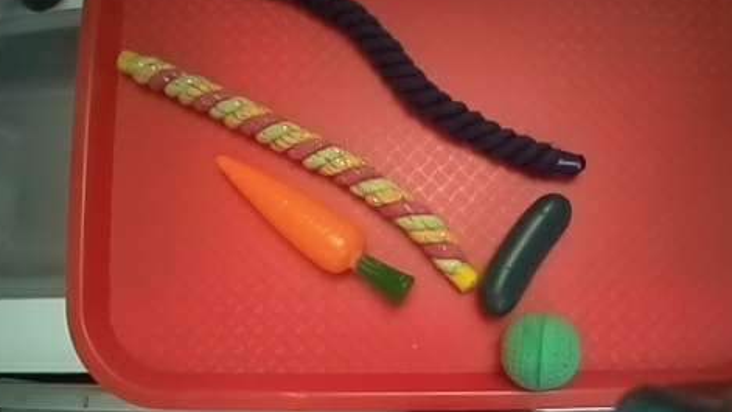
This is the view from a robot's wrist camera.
the plastic pickle width, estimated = 2.2cm
approx. length of the plastic pickle = 7.1cm
